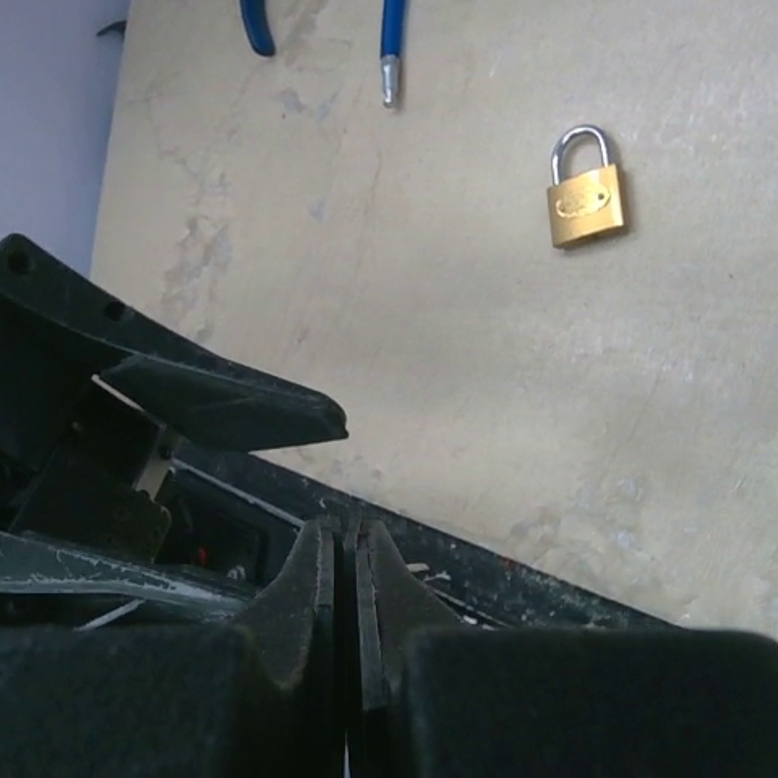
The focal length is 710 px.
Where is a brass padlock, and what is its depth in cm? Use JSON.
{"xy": [581, 198], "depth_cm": 33.9}
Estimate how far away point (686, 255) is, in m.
0.31
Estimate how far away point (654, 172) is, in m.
0.33
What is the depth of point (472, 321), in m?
0.39
